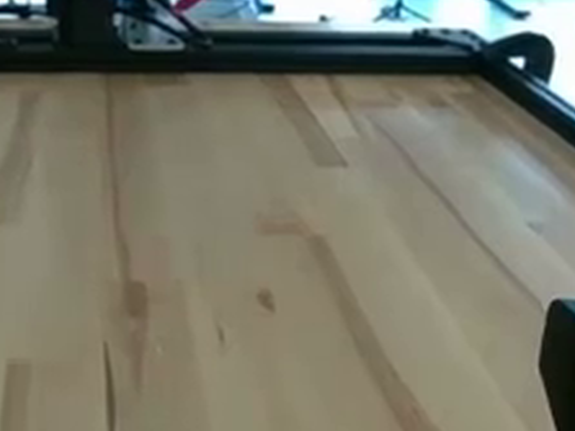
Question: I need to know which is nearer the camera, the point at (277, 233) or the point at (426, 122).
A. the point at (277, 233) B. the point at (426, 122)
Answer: A

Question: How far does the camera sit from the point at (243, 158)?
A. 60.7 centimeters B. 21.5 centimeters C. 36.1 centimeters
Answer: A

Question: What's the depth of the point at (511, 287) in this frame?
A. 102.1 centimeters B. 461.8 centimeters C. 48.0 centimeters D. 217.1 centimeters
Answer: C

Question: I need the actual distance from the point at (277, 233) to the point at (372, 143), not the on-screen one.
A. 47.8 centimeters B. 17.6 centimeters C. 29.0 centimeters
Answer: B

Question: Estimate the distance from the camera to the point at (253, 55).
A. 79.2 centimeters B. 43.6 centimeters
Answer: A

